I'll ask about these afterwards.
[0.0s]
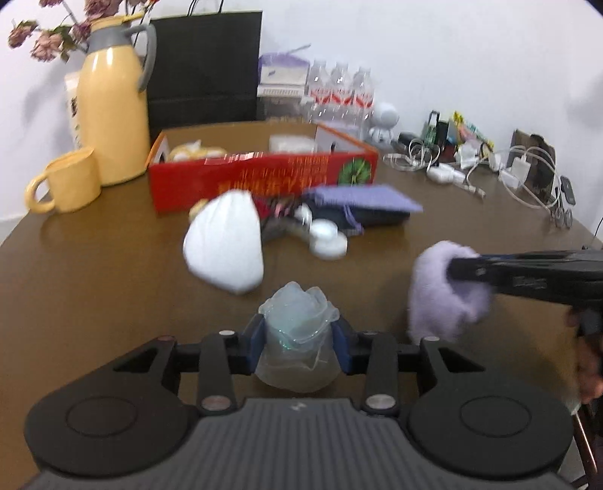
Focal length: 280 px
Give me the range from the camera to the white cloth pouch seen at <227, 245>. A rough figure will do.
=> 25 centimetres
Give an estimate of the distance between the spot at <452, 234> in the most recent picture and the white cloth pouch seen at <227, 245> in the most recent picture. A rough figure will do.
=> 30 centimetres
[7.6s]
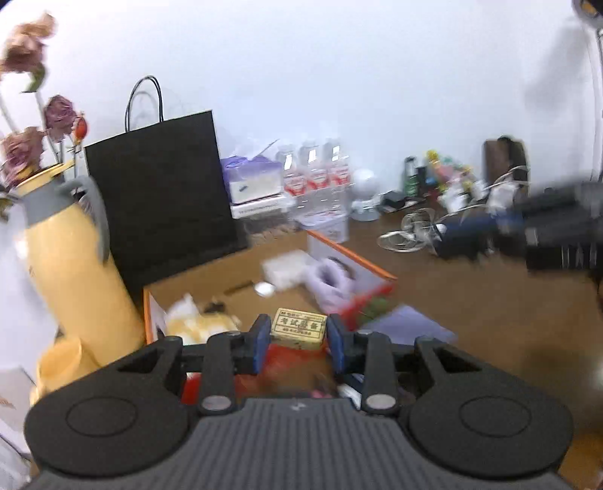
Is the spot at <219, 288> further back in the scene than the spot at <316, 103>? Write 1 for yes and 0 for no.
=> 0
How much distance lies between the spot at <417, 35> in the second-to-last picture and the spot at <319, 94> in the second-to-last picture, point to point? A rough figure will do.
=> 39 centimetres
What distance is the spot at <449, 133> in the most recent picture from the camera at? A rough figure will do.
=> 83 centimetres
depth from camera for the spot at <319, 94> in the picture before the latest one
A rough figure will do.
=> 62 centimetres
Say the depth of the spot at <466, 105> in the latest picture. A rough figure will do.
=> 82 centimetres
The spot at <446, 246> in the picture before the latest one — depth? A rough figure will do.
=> 21 centimetres
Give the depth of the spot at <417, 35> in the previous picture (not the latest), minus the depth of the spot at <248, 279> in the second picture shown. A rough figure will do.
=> 8 centimetres
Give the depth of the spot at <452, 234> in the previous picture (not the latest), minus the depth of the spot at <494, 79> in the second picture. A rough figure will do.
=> -47 centimetres
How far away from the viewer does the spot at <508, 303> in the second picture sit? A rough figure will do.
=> 38 centimetres
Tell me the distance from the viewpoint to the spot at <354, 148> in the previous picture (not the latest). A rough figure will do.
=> 45 centimetres
